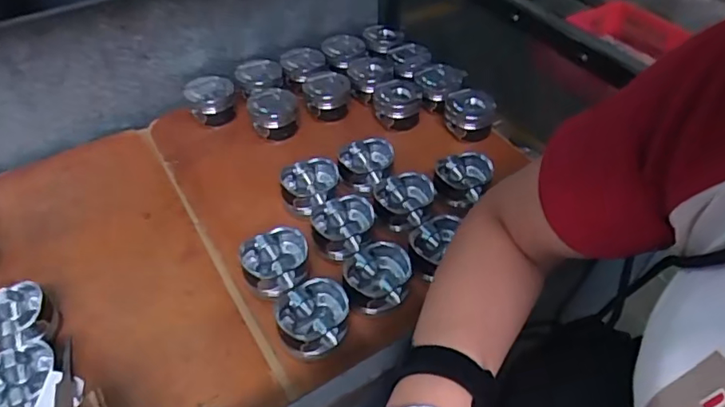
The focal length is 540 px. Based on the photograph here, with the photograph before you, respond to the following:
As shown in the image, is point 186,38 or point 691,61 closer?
point 691,61

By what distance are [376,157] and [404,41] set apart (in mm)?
315

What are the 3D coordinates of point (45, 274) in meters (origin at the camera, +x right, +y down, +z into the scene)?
(-0.419, 0.095, 0.712)

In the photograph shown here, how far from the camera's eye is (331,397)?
386mm

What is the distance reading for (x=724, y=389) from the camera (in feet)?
0.736

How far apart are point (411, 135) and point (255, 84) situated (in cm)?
28.7

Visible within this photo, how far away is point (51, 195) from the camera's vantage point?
78.3 cm

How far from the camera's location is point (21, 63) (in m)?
0.775

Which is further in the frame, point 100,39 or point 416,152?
point 416,152

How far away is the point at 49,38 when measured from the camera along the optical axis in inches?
30.74

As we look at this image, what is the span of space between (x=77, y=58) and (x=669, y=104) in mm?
828

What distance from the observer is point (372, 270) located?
686 millimetres

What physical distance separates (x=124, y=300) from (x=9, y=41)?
40.4 centimetres

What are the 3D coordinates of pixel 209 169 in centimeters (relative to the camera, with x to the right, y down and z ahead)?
(-24.8, -5.5, 87.3)

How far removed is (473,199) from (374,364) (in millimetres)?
424

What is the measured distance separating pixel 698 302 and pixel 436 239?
0.483 m

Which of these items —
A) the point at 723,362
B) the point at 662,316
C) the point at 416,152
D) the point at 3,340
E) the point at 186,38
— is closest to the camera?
the point at 723,362

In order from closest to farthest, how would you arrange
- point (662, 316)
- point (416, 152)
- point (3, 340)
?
point (662, 316) < point (3, 340) < point (416, 152)

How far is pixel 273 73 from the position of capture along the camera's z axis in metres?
0.950

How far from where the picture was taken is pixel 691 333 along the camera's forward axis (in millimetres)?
238

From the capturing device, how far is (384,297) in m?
0.642

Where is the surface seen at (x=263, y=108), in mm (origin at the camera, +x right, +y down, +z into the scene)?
(-161, -153, 873)

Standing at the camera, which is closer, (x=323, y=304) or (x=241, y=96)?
(x=323, y=304)
